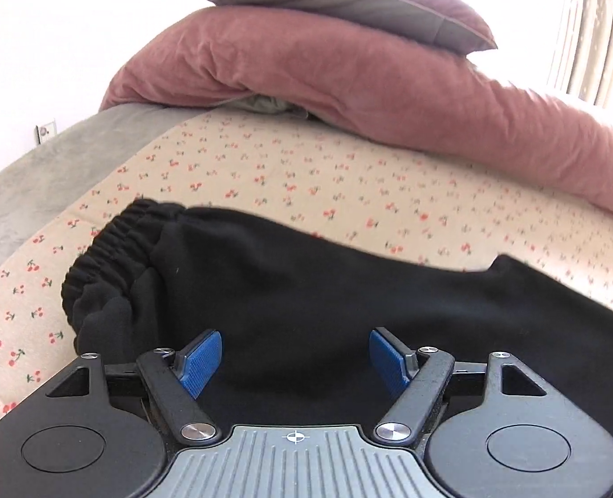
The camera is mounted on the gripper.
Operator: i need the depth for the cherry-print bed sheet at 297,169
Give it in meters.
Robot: It's 0.410 meters away.
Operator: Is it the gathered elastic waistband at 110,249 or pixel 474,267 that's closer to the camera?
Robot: Closer: the gathered elastic waistband at 110,249
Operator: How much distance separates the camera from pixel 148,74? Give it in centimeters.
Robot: 51.8 centimeters, roughly.
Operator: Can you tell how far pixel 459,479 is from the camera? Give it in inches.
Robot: Depth: 1.7 inches.
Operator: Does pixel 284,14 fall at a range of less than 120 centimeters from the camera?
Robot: Yes
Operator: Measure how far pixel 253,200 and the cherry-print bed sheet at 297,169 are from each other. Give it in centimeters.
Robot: Best guess: 8.7 centimeters.
